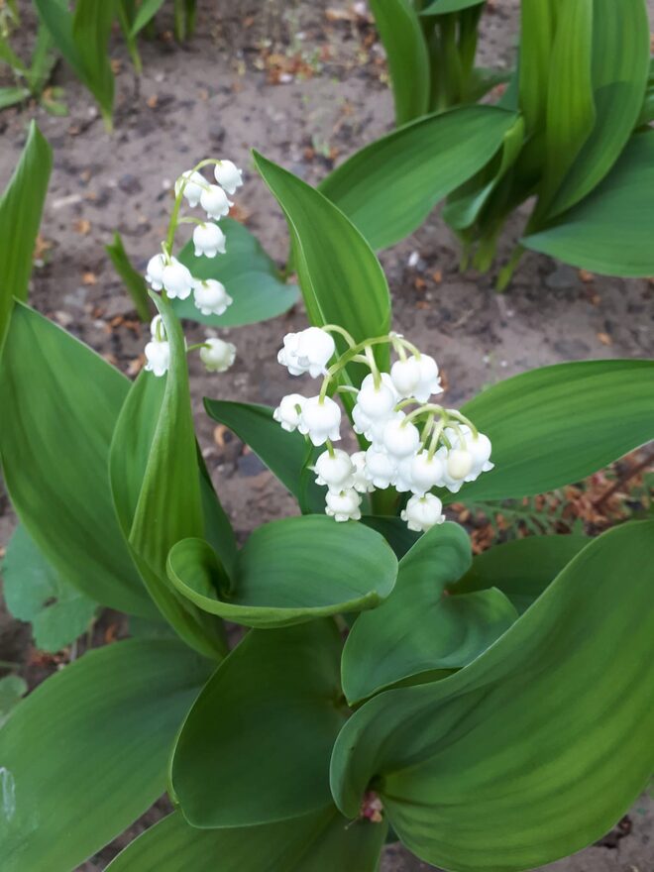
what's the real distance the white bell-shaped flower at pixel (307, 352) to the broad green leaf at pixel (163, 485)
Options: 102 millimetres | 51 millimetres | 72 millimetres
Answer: 51 millimetres
